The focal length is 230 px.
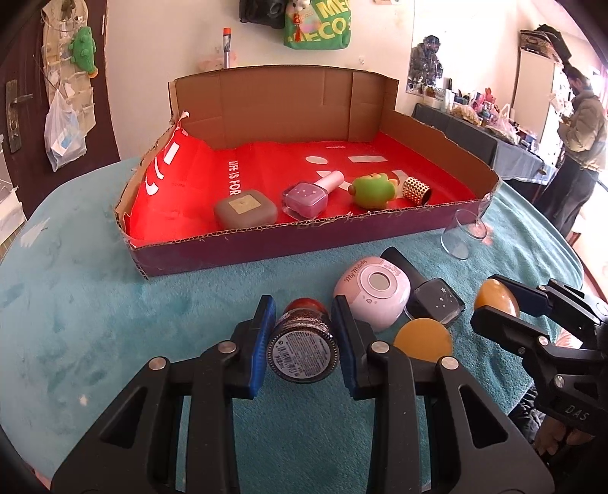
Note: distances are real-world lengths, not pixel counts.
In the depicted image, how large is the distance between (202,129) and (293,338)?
0.349 m

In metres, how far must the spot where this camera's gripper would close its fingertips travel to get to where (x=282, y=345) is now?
0.043

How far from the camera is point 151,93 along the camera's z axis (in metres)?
0.862

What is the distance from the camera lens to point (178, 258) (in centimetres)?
14.7

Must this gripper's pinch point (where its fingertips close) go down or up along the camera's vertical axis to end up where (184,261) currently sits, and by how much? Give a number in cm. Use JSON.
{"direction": "up", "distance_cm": 2.1}

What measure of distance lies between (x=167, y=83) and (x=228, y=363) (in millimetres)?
1354

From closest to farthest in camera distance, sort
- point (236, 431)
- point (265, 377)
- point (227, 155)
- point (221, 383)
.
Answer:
point (221, 383)
point (236, 431)
point (265, 377)
point (227, 155)

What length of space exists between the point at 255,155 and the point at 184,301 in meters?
0.242

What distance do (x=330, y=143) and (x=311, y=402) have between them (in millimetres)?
380

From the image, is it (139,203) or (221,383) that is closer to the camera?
(221,383)

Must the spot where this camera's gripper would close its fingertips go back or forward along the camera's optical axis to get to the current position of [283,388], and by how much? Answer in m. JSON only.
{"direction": "back", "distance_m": 0.021}

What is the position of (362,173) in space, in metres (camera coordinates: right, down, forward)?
(0.082, -0.095, 0.304)

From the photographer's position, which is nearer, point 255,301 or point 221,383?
point 221,383

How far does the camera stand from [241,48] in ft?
2.742

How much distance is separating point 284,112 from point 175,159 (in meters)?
0.189

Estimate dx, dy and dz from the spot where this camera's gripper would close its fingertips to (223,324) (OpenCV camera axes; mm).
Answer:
(-50, 17, 6)

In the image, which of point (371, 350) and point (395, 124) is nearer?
point (371, 350)

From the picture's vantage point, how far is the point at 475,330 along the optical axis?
102 millimetres

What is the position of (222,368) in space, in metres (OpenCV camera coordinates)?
(-0.026, 0.041, 0.066)

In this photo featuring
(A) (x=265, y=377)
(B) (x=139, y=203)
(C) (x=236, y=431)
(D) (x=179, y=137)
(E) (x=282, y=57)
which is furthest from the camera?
(E) (x=282, y=57)

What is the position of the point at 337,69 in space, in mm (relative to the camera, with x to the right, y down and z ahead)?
(58, -282, 303)

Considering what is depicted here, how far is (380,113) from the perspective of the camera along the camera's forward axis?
1.223ft

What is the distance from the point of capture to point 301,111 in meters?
0.342

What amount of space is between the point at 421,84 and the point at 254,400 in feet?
5.609

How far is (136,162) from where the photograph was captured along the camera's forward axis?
0.348 meters

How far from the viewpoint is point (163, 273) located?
0.516 feet

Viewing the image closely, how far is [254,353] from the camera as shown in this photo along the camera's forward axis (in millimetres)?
76
